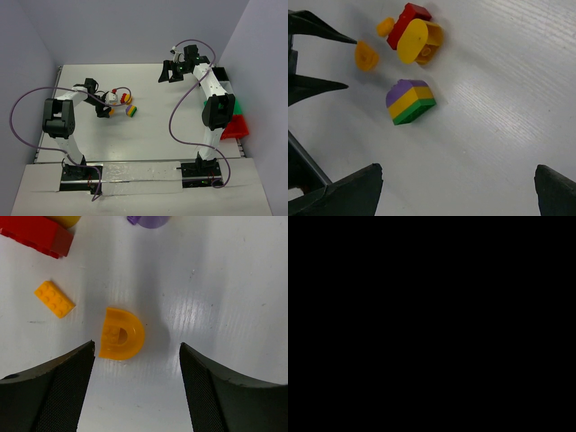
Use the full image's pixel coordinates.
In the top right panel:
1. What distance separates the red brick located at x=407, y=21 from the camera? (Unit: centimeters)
34.9 cm
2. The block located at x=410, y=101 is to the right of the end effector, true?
no
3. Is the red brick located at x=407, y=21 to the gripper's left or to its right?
left
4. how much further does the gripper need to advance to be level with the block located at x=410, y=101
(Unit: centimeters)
19.1 cm
